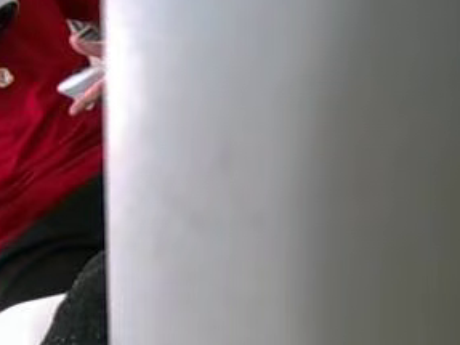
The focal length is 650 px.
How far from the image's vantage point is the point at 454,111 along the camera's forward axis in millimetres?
38

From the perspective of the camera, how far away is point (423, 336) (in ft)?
0.132

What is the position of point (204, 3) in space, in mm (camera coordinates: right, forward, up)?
(-2, 39, 10)

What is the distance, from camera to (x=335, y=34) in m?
0.037

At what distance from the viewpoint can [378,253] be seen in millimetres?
39

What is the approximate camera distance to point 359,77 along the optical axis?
38 mm

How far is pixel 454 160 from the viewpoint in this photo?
0.125 feet

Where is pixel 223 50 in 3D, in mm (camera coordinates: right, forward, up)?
(0, 39, 7)

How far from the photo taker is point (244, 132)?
0.039 meters

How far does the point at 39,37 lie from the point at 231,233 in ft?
3.353

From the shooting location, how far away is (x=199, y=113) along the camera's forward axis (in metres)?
0.040

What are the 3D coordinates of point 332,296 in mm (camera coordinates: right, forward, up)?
(6, 40, -8)

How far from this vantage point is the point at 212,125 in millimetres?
39

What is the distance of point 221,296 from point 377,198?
1.2 cm

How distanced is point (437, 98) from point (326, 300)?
0.045 ft
